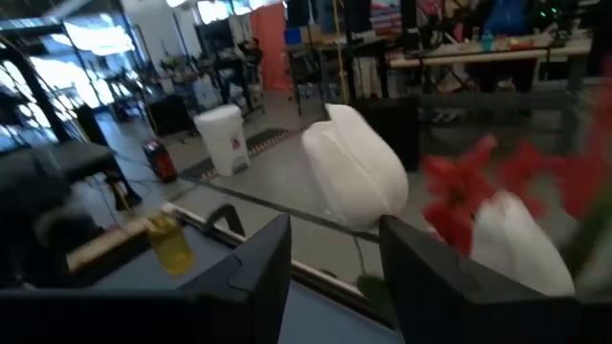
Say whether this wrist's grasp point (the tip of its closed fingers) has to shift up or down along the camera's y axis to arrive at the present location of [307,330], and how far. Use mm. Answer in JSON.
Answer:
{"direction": "down", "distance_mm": 215}

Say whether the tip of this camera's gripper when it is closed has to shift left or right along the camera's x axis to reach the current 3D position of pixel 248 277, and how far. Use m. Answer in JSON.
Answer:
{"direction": "left", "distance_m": 0.023}

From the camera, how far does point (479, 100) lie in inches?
94.78

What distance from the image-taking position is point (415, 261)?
0.247ft

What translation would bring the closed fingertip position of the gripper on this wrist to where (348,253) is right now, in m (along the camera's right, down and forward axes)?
(0.223, 0.451, 1.716)

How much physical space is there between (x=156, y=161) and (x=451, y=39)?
9.833ft

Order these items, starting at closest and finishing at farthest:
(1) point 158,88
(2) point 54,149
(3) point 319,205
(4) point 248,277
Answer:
(4) point 248,277 → (2) point 54,149 → (3) point 319,205 → (1) point 158,88

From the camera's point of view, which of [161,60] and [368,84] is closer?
[368,84]

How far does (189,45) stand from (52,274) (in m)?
5.237

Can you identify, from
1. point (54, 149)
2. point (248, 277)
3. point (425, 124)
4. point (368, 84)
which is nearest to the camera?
point (248, 277)

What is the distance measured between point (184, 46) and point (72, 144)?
167.10 inches

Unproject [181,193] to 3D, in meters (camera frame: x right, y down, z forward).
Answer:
(-1.196, 0.185, 2.905)

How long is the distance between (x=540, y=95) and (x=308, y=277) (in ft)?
8.086

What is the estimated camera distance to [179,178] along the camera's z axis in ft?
10.631

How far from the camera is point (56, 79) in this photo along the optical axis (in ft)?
13.755

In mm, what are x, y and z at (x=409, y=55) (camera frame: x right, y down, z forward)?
(828, -968, 2537)

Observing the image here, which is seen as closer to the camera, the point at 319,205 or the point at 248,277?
the point at 248,277

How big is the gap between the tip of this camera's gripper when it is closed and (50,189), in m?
0.333

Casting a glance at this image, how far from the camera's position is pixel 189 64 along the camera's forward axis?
15.856ft

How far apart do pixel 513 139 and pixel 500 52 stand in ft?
2.397

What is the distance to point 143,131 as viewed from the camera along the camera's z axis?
4596 mm

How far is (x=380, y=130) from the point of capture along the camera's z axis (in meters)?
2.497

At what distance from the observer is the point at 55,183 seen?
31.1 centimetres

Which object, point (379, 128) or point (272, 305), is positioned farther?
point (379, 128)

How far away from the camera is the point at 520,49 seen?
2.065m

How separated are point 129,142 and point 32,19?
2072 mm

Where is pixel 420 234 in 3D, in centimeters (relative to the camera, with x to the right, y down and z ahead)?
(3.1, 1.7, 8.6)
